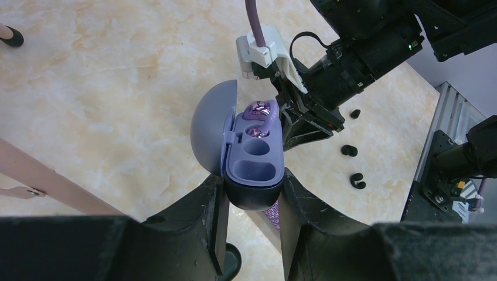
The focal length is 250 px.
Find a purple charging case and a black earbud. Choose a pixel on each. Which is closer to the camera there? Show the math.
Purple charging case: at (240, 157), depth ≈ 11.5 cm
Black earbud: at (356, 177), depth ≈ 40.9 cm
Comparison: 11.5 < 40.9
Closer to the camera: purple charging case
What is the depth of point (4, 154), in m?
0.122
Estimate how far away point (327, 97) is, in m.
0.277
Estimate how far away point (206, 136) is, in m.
0.109
